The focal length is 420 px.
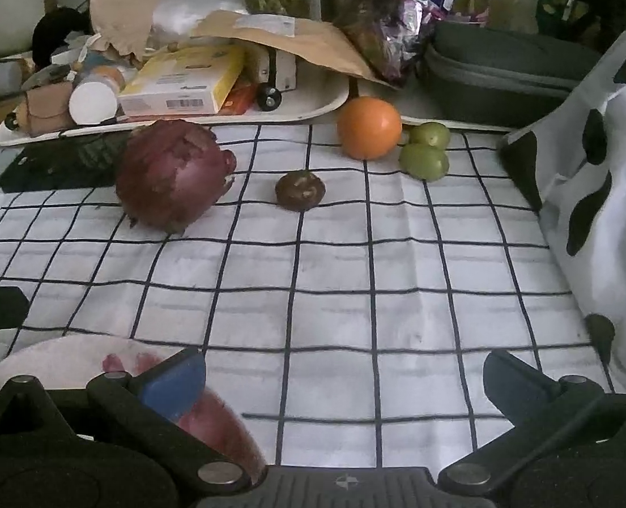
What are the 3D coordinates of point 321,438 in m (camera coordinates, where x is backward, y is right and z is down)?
(-0.189, 0.003, 0.088)

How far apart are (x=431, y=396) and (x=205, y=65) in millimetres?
375

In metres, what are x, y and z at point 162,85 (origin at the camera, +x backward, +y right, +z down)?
(-0.386, -0.154, -0.168)

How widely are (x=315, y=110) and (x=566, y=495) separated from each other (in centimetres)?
38.1

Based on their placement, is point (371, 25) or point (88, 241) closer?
point (88, 241)

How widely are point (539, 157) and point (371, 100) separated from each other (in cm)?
14.3

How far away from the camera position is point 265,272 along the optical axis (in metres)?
0.26

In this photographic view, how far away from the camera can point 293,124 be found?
37.4 centimetres

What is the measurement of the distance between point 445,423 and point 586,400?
0.421ft

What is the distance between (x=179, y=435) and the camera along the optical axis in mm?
66

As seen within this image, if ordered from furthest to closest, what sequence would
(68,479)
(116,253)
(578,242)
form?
(116,253) → (578,242) → (68,479)

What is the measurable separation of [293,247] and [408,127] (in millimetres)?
176

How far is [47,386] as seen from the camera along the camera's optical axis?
18.9 cm

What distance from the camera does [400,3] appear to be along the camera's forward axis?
350 mm

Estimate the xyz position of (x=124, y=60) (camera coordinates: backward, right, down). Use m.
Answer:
(-0.401, -0.211, -0.210)

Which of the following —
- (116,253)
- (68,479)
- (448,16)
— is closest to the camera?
(68,479)

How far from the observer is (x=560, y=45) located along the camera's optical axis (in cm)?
34.8

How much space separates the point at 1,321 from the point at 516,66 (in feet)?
1.27

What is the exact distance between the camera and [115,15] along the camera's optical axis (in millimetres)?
377

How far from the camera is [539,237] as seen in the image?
0.895 feet

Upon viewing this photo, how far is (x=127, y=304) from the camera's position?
0.25m

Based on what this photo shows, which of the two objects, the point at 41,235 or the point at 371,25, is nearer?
the point at 41,235

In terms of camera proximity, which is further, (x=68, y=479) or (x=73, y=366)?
(x=73, y=366)
